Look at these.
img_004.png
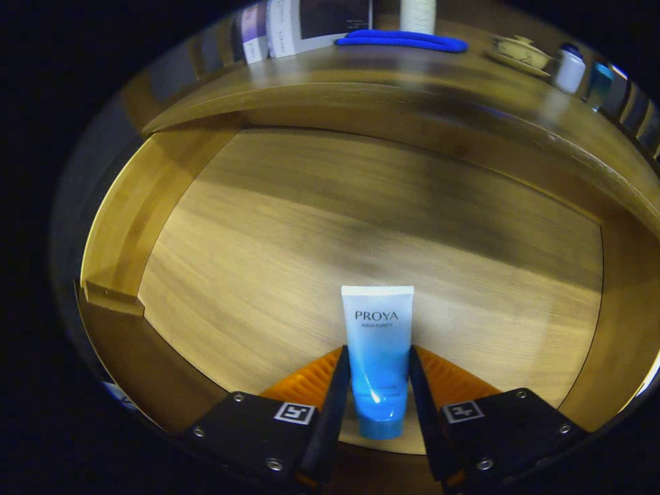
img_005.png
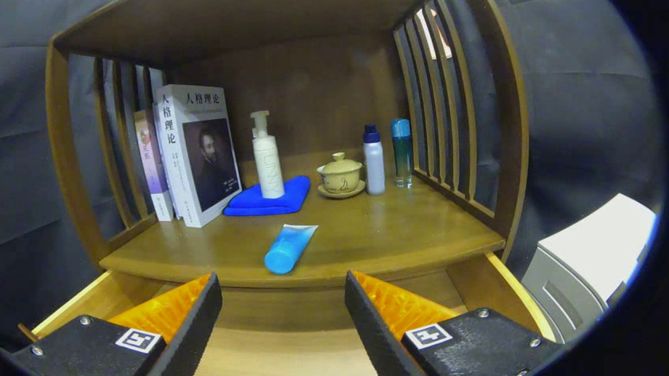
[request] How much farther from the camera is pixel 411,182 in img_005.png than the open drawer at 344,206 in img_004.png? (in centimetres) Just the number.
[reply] 31.6
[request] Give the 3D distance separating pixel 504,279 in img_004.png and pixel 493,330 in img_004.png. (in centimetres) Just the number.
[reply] 5.0
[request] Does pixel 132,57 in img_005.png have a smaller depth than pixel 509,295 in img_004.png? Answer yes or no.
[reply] No
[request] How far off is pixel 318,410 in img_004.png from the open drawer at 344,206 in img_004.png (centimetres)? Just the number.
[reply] 17.5
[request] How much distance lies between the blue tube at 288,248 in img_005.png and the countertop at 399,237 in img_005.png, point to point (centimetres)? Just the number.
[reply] 14.3
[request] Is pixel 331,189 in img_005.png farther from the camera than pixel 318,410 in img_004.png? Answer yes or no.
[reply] Yes
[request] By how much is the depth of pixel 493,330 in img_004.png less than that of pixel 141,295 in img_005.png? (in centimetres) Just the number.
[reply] 17.9
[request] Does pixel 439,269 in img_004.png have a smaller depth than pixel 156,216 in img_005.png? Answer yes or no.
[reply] Yes
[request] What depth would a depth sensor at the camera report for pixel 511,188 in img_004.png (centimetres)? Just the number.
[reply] 17.3
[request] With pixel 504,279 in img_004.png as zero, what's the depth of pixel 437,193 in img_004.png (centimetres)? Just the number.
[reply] 4.5
